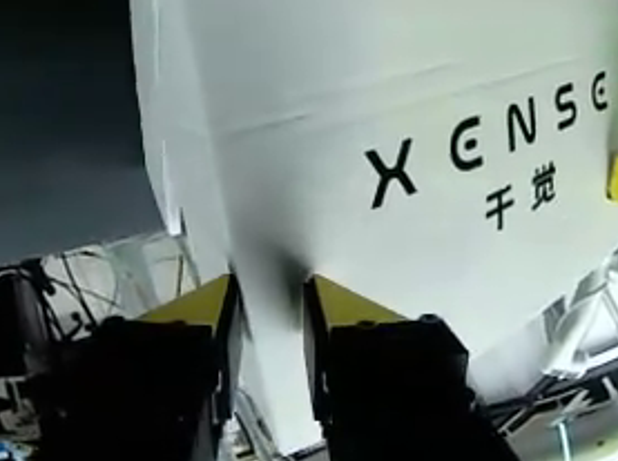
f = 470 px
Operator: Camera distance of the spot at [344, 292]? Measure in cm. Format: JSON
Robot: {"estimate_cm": 10.9}
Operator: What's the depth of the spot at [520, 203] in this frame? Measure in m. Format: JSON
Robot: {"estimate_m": 0.150}
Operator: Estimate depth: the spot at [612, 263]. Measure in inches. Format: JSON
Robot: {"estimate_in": 51.0}
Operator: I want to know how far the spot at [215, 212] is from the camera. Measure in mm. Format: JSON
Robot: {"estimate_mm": 108}
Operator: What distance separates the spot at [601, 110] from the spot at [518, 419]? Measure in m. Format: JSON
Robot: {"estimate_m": 5.859}
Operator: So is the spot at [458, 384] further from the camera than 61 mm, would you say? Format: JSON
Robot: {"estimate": true}
